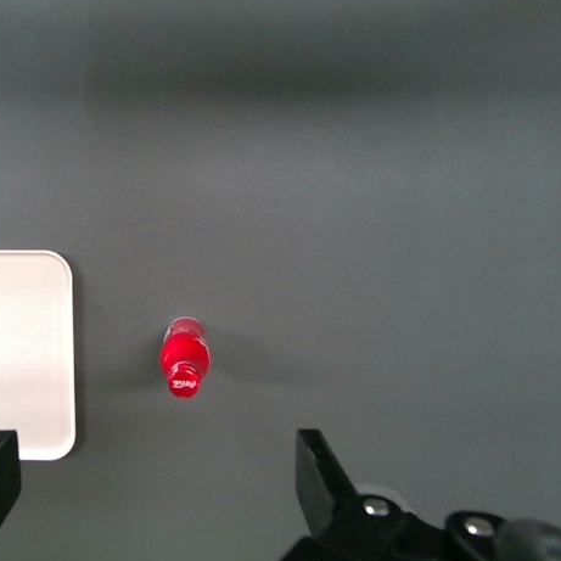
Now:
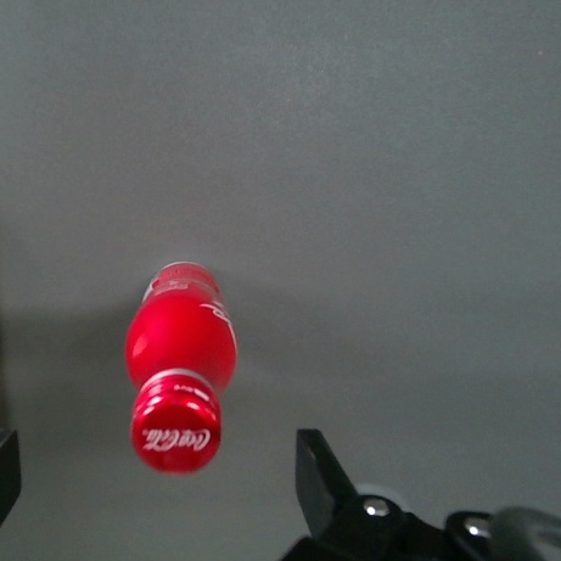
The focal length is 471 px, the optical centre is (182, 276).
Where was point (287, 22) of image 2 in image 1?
[241, 196]
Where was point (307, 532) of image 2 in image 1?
on the gripper
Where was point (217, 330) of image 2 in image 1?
[201, 349]
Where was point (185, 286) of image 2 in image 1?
[187, 330]
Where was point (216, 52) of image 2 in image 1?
[204, 210]
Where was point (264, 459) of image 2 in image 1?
[231, 431]
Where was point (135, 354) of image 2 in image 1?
[165, 360]
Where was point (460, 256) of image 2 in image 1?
[337, 317]
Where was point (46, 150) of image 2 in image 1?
[115, 257]
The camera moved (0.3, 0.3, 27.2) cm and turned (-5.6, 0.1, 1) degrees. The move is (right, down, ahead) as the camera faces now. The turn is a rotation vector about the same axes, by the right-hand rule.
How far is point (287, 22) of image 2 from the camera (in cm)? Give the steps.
Match in image 1: (241, 196)
Lens distortion: small
Corrected for the turn = (241, 196) rotated by (5.6, -0.1, -1) degrees = (240, 147)
Shift in y = 147 - 22 = 125 px
Pixels from centre = 147 - 276 = -129 px
Depth = (focal length · move down - pixels from centre · move ahead) / shift = (471 · 0.3 - (-129) · 27.2) / 125 = (141.3 - (-3508.8)) / 125 = 3650.1 / 125 = 29.2 cm
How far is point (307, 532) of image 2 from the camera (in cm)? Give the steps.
Match in image 1: it moves with the camera, so can't triangulate
Depth by eye ≈ 35.2 cm
